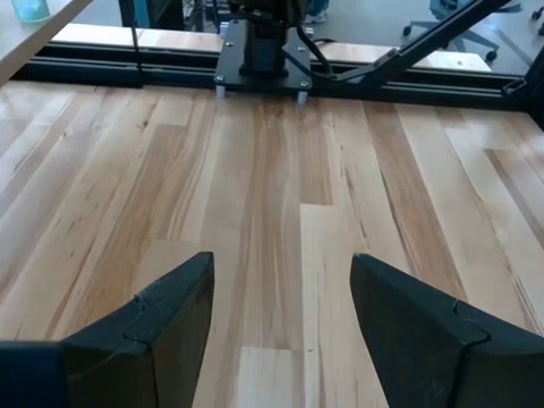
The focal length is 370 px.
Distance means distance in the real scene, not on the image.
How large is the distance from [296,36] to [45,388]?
528mm

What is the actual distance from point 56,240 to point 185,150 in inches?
6.25

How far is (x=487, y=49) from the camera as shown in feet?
8.85

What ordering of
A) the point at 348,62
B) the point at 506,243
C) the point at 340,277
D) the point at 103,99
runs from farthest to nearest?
1. the point at 348,62
2. the point at 103,99
3. the point at 506,243
4. the point at 340,277

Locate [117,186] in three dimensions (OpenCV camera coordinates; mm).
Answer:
(-150, -17, 349)

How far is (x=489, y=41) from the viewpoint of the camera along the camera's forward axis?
2.75 m

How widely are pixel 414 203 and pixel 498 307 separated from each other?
0.383 feet

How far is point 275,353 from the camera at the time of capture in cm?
25.0

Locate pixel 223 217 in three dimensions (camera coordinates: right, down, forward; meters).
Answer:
(-0.044, 0.012, 0.334)

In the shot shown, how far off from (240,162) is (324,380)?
0.23m

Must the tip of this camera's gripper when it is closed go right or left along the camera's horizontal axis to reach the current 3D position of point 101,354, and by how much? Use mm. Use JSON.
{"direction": "left", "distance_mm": 24}

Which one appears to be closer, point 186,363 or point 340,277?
point 186,363

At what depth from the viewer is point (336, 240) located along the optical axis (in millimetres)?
325

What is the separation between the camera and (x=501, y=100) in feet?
1.63

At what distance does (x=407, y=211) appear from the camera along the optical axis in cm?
35.8

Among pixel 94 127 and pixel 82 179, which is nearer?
pixel 82 179

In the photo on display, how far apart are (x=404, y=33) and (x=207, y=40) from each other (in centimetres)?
260.8

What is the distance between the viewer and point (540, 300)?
0.30 m

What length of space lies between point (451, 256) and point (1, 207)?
402 millimetres

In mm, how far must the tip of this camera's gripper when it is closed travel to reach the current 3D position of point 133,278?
209

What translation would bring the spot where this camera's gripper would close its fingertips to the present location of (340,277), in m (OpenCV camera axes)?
(0.050, 0.039, 0.189)

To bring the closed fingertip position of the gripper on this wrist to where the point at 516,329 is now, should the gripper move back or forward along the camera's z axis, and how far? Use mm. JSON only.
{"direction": "back", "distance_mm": 43}

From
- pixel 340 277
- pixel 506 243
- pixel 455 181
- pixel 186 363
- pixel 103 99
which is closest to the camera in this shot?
pixel 186 363

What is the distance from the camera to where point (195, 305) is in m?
0.08

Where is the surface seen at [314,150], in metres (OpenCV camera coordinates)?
(0.047, -0.060, 0.415)

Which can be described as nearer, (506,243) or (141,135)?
(506,243)

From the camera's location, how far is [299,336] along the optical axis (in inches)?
10.25
